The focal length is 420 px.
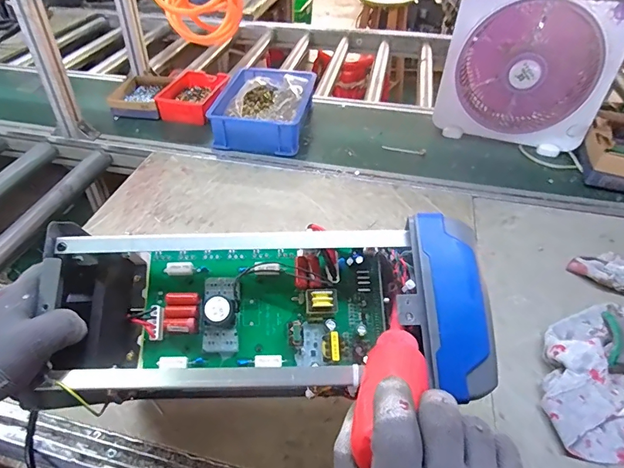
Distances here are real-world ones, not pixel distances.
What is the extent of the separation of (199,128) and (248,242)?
2.617ft

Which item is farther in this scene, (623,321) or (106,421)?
(623,321)

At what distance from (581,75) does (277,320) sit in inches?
35.96

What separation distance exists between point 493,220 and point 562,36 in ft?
1.382

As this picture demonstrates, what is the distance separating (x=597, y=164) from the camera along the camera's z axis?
0.923 m

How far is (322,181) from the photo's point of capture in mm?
917

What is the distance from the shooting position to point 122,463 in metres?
0.475

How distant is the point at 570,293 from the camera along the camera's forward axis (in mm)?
703

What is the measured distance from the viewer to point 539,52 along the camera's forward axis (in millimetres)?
949

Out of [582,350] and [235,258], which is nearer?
[235,258]

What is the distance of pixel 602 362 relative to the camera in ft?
1.822

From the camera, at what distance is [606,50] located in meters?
0.898

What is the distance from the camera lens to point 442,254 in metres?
0.342

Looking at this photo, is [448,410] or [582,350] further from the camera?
[582,350]

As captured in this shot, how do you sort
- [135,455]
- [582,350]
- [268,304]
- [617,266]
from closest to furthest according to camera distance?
[268,304]
[135,455]
[582,350]
[617,266]

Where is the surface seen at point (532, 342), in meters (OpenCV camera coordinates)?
(0.316, 0.157, 0.628)

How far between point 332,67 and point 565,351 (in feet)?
4.012

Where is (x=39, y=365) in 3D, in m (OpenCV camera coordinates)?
(-0.197, 0.095, 0.289)

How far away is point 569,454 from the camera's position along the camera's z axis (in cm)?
50.3

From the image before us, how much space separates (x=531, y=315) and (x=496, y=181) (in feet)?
1.235

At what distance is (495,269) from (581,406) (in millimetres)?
259

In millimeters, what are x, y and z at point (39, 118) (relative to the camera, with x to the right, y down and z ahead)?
(-843, -357, 1265)

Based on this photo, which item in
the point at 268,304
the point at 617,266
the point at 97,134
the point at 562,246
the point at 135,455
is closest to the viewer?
the point at 268,304
